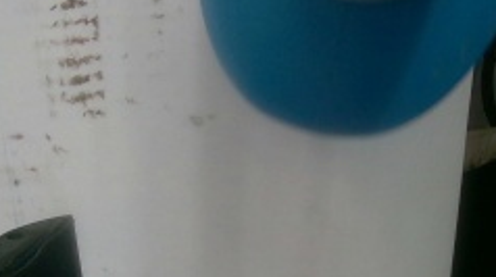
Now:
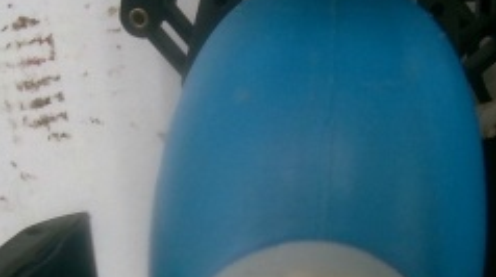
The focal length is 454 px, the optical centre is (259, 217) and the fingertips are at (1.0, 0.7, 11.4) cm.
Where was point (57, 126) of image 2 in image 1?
[93, 103]
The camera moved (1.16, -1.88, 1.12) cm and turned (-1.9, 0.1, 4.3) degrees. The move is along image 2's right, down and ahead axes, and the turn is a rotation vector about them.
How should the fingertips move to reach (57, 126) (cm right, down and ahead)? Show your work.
Match in image 1: (93, 103)
Lens distortion: small
Corrected for the turn = (93, 103) rotated by (1.9, -0.1, -4.3) degrees = (82, 100)
Shift in y = 100 - 126 = -26 px
Pixels from centre = 100 - 217 = -117 px
Depth = (focal length × move down - pixels from centre × move ahead) / shift = (454 × (-1.88) - (-117) × 1.12) / (-26) = (-853.52 - (-131.04)) / (-26) = -722.48 / (-26) = 27.8 cm
Right of the camera = (x - centre x) × depth / focal length = (57 - 259) × 27.8 / 454 = -12.4 cm
Down from the camera = (y - centre y) × depth / focal length = (126 - 217) × 27.8 / 454 = -5.6 cm
Offset = (right, down, depth) - fingertips = (-12.4, -5.6, 27.8) - (1.0, 0.7, 11.4) = (-13.4, -6.3, 16.4) cm
Between the fingers? no
